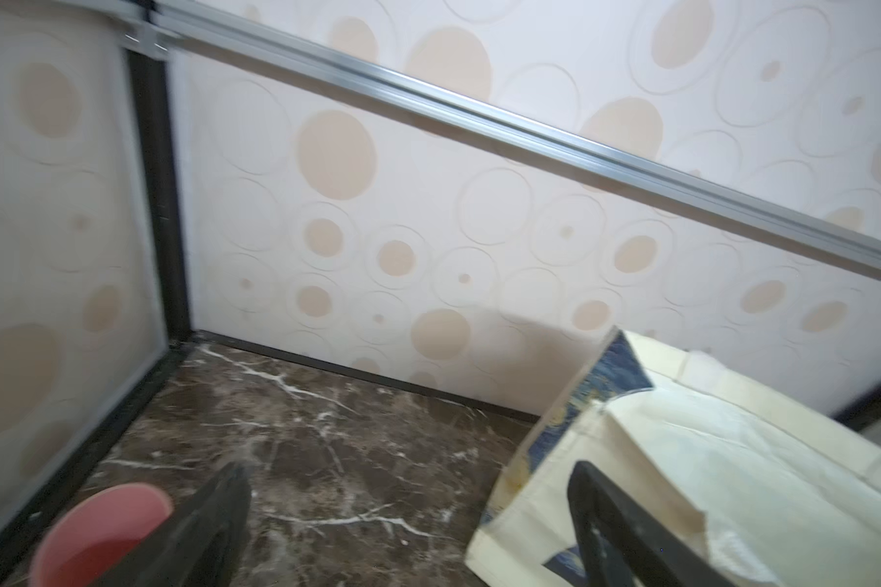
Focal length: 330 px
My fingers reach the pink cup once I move 247 mm left, 196 mm down and 102 mm forward.
